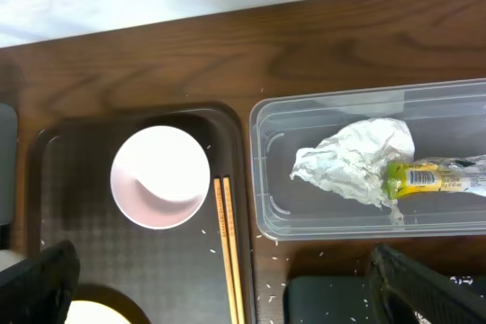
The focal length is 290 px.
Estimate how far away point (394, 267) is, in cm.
8.1
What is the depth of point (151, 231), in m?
0.382
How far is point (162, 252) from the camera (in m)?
0.376
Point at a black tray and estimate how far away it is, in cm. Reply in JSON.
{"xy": [158, 265], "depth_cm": 37.4}
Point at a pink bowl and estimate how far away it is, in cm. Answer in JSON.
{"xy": [160, 176], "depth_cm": 38.5}
